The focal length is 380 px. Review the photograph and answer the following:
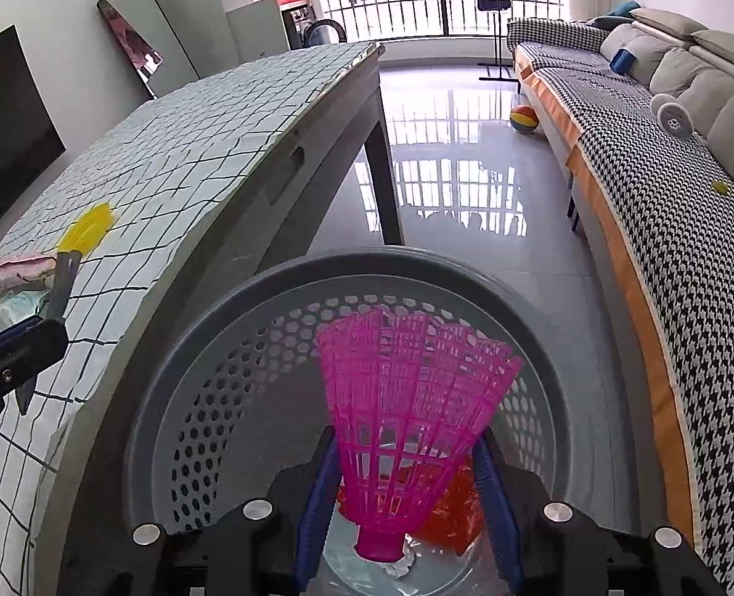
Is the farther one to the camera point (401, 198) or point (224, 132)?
point (401, 198)

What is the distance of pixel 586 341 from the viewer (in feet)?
3.13

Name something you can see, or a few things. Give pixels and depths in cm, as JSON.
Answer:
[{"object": "pink plastic shuttlecock", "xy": [411, 400], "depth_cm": 10.7}]

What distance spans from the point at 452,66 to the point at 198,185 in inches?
140.76

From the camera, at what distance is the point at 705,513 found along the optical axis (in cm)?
27.8

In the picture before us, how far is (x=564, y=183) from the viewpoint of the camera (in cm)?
148.7

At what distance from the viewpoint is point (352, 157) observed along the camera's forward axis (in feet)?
2.12

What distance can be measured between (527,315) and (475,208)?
4.474ft

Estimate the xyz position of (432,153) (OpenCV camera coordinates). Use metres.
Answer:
(0.320, -0.754, 1.831)

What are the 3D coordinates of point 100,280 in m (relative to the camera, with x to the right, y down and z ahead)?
(-0.233, -0.024, 0.270)

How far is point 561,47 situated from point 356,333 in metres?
2.67

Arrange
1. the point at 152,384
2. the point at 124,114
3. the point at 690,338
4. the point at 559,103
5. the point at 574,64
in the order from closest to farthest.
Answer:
the point at 152,384, the point at 690,338, the point at 559,103, the point at 574,64, the point at 124,114

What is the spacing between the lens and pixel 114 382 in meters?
0.19

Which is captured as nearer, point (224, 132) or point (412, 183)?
point (224, 132)

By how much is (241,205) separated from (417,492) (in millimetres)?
293

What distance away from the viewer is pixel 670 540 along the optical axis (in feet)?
0.15

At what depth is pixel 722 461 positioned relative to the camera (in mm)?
288

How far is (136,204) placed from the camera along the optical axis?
0.36 meters
